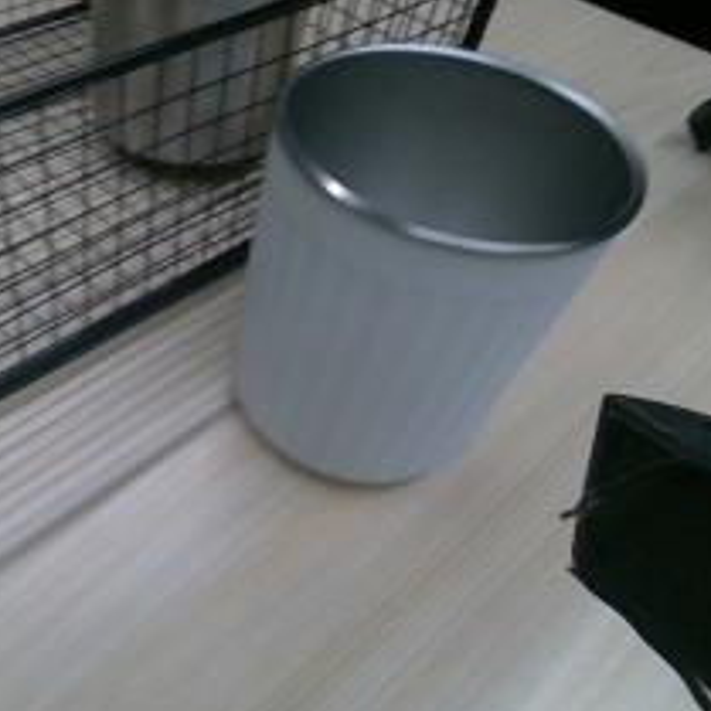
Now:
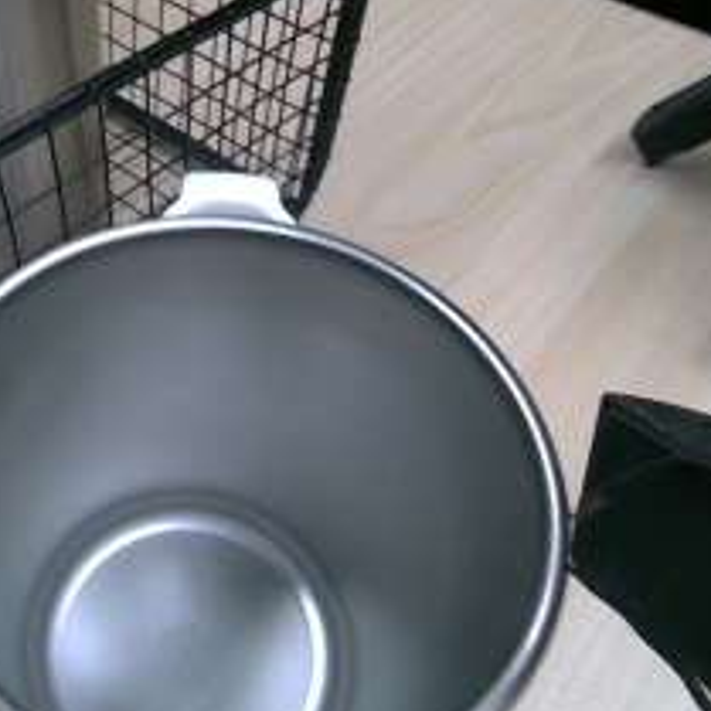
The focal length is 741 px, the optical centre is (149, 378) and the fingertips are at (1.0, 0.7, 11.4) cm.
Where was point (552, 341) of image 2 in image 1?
[613, 252]
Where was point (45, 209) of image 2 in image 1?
[244, 81]
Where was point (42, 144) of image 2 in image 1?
[258, 31]
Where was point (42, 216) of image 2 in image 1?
[242, 86]
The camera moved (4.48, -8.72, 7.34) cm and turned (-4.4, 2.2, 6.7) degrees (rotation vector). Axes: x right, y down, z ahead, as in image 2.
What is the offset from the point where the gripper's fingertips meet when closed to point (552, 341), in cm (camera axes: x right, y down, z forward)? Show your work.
Same point in image 1: (613, 252)
Lens distortion: small
With the camera's turn undone = (613, 252) rotated by (4.4, -2.2, -6.7) degrees = (562, 144)
Parallax in y = 144 - 341 = -197 px
Pixels from centre = 144 - 378 = -234 px
Depth = (focal length * move down - pixels from centre * move ahead) / parallax = (741 * (-8.72) - (-234) * 7.34) / (-197) = (-6461.52 - (-1717.56)) / (-197) = -4743.96 / (-197) = 24.1 cm
Right of the camera = (x - centre x) * depth / focal length = (552 - 149) * 24.1 / 741 = 13.1 cm
Down from the camera = (y - centre y) * depth / focal length = (341 - 378) * 24.1 / 741 = -1.2 cm
Offset = (right, down, depth) - fingertips = (13.1, -1.2, 24.1) - (1.0, 0.7, 11.4) = (12.1, -1.9, 12.7) cm
Is that point where the fingertips would close? no
